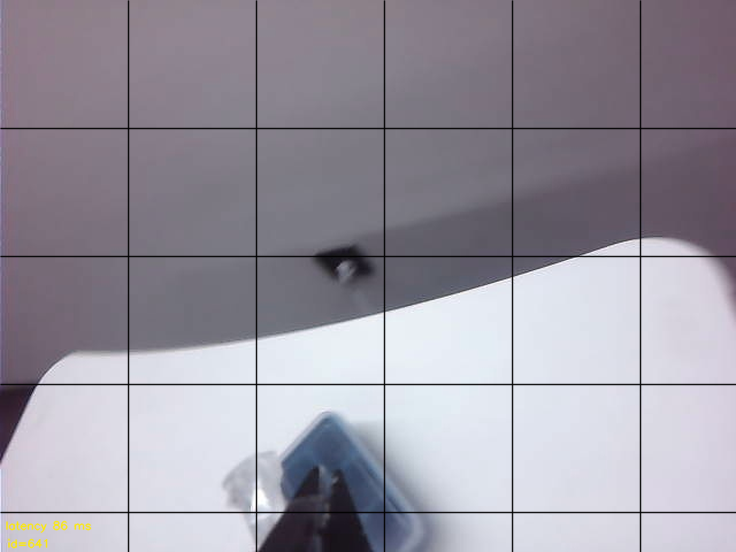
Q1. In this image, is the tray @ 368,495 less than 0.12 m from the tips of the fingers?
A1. no

